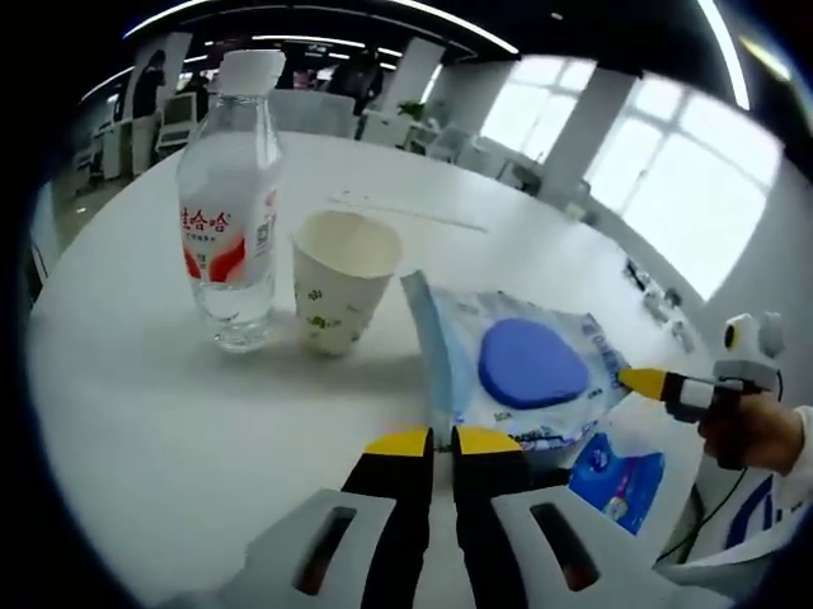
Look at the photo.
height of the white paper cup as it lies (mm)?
Approx. 82 mm
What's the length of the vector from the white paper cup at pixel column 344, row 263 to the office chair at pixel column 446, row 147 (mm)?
Approx. 3117 mm
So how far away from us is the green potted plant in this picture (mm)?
Approx. 2708 mm
